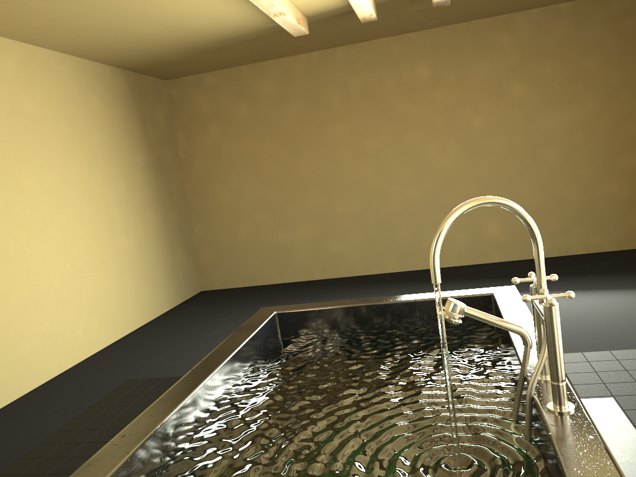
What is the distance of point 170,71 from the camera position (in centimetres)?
627

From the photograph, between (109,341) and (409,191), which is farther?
(409,191)

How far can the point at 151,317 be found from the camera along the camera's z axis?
583 centimetres

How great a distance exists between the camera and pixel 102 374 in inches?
167

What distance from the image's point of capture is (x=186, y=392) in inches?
61.0

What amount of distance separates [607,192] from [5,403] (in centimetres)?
588

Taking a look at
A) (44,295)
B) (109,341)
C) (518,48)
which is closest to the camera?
(44,295)

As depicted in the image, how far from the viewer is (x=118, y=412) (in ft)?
11.3

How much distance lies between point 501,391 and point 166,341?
3.89 meters

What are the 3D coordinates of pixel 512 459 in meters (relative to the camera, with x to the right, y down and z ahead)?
(0.42, 0.50, 1.20)

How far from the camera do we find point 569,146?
19.3 feet

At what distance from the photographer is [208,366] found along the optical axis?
174cm

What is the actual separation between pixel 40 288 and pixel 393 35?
4351 mm

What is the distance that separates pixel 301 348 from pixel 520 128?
185 inches

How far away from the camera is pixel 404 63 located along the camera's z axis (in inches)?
242

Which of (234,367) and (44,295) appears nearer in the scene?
(234,367)

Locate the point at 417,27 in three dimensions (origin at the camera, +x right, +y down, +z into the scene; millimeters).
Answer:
(1064, -2162, 5880)

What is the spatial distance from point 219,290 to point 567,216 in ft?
13.6

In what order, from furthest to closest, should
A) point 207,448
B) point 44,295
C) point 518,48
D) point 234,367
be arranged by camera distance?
point 518,48 → point 44,295 → point 234,367 → point 207,448

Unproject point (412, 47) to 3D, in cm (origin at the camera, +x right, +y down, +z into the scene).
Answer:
(104, -202, 610)

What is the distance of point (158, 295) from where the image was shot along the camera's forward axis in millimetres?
6013

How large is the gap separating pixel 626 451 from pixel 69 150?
460 centimetres

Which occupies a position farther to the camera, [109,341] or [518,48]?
[518,48]
